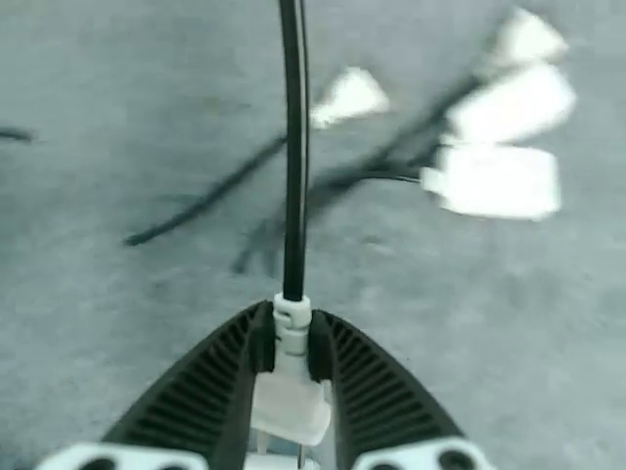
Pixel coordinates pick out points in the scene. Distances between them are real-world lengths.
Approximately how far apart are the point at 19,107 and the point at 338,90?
0.21 metres

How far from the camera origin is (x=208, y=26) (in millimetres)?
268

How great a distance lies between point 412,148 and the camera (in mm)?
239

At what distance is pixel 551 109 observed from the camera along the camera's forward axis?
207 millimetres

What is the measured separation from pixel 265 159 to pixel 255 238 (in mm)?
46

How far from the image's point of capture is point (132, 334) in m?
0.26

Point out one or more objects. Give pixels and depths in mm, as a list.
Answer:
- plug (290, 401): 131 mm

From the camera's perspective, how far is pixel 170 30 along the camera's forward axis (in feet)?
0.89

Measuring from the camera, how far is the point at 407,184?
0.781 ft

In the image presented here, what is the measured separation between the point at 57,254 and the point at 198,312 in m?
0.10

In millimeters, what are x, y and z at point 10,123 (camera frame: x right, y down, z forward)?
(-206, -74, 289)

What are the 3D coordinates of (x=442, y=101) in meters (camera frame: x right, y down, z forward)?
(0.064, -0.073, 0.239)

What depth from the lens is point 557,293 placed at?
218 millimetres

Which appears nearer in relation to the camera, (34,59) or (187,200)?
(187,200)

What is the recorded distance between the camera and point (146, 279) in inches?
10.29

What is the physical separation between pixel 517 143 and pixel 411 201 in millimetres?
62

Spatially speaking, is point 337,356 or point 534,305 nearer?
point 337,356

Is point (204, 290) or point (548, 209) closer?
point (548, 209)
